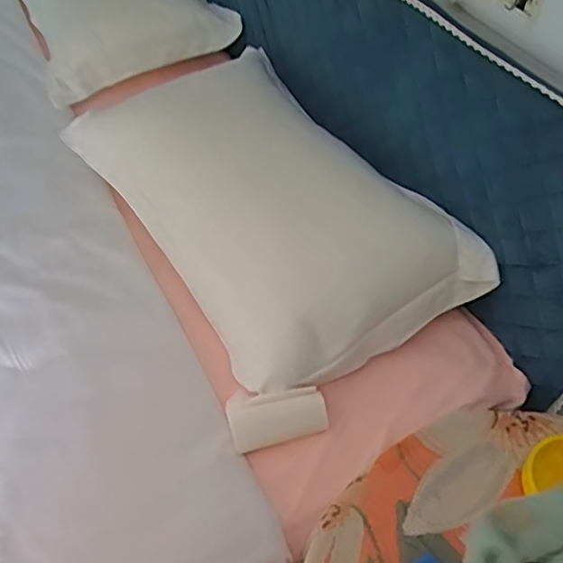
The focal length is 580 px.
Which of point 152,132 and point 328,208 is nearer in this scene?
point 328,208

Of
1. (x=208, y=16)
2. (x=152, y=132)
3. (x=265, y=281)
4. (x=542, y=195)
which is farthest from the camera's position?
(x=208, y=16)

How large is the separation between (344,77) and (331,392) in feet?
1.83

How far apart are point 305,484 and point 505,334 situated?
0.35 metres

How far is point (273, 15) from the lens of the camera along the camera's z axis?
116.6 centimetres

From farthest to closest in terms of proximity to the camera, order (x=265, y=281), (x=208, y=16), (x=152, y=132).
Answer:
(x=208, y=16) > (x=152, y=132) > (x=265, y=281)

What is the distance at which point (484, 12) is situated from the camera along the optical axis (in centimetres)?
76.2

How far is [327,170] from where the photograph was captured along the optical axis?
0.91 m

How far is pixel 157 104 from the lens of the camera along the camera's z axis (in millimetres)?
1156

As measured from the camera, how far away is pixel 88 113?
1122 mm

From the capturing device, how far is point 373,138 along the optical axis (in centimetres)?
99.7

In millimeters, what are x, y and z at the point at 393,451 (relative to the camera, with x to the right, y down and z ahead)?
(140, 212, 726)

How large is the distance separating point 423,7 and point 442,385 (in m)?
0.53

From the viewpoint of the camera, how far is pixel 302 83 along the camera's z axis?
114.6 cm

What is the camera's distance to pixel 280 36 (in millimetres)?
1185

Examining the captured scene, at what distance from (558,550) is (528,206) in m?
0.55

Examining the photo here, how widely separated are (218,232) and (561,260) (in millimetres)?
507

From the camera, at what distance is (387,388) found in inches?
31.88

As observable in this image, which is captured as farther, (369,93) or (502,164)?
(369,93)

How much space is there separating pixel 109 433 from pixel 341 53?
0.72 metres

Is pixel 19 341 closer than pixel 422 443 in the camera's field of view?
No

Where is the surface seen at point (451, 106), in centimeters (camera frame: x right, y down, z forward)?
(24.0, -24.6, 82.1)

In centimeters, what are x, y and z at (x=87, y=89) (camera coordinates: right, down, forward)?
(-45.3, -44.7, 135.8)
